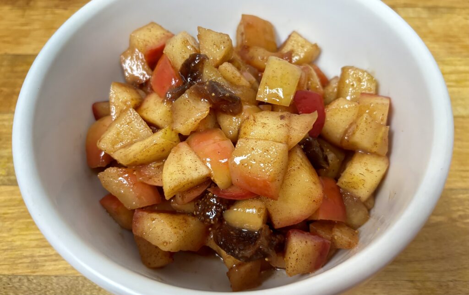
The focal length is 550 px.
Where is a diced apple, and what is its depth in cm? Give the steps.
Position in the image: (296, 192)
Opposite edges: (284, 226), (307, 158)
Size in the image = √((307 − 284)² + (226 − 158)²) = 72 px
True size ≈ 2.5 cm
Depth = focal length × true size / size in the image = 550 × 2.5 / 72 = 19.1 cm
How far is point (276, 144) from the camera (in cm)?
18.9
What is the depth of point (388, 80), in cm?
21.5
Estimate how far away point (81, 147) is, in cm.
21.7
